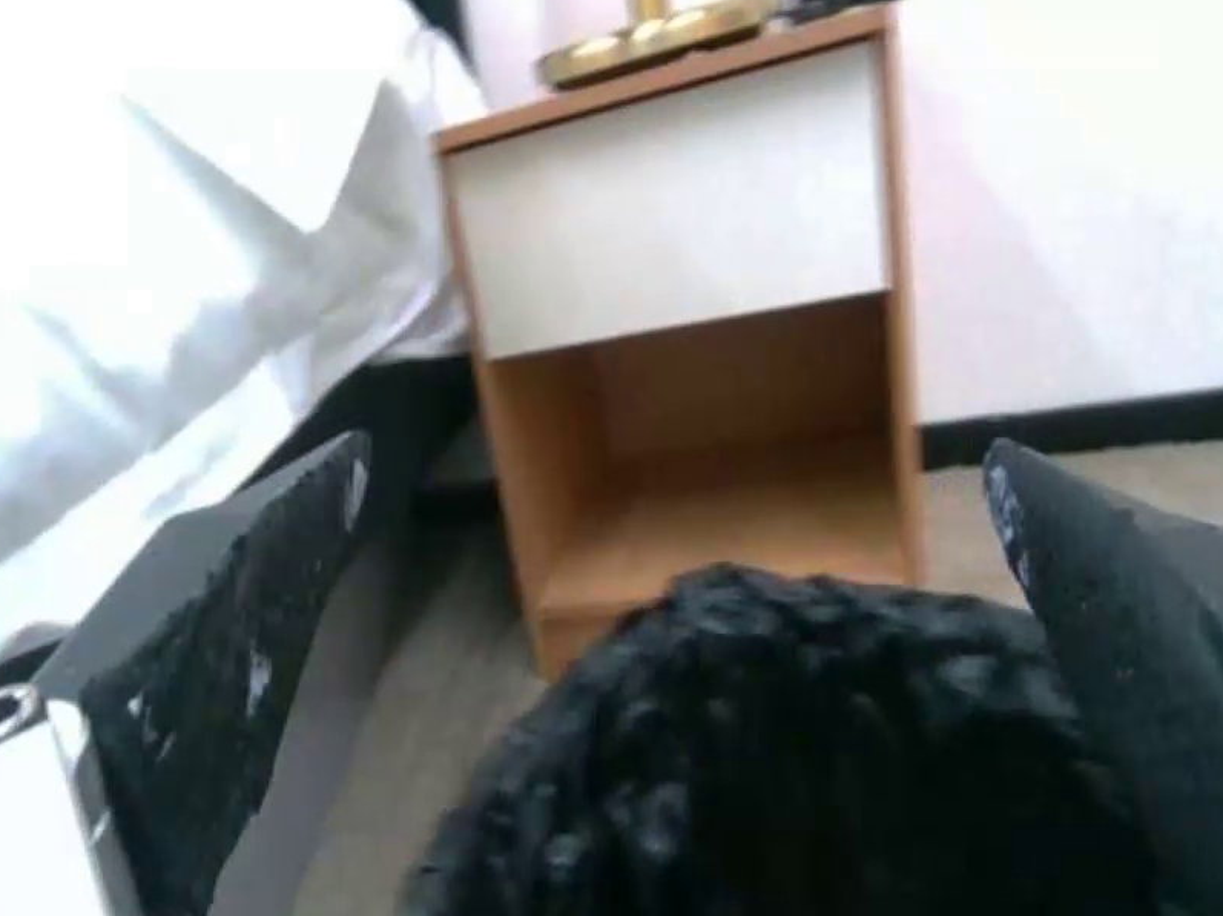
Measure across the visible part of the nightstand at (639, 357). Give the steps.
Physical size ~ 39.3 cm
Opposite edges: (478, 391), (909, 301)
Size in the image = sqrt((909 - 478)**2 + (391 - 301)**2) = 440 px
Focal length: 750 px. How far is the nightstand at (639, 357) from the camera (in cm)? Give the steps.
Depth = focal length * physical size / size in the image = 750 * 39.3 / 440 = 67.0 cm
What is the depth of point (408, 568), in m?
1.051
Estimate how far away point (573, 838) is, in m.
0.291
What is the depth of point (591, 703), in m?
0.304
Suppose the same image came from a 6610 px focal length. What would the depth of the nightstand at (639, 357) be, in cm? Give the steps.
Depth = focal length * physical size / size in the image = 6610 * 39.3 / 440 = 590.4 cm
